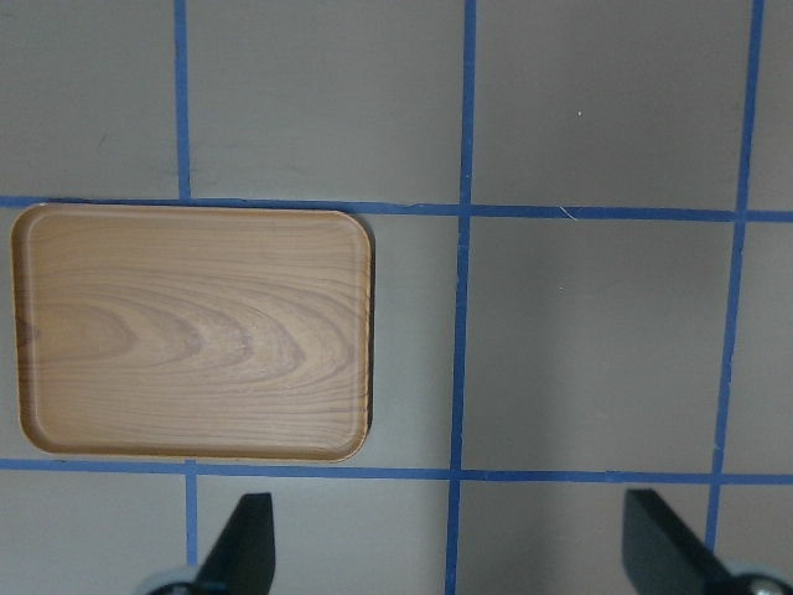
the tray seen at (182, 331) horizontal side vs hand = left
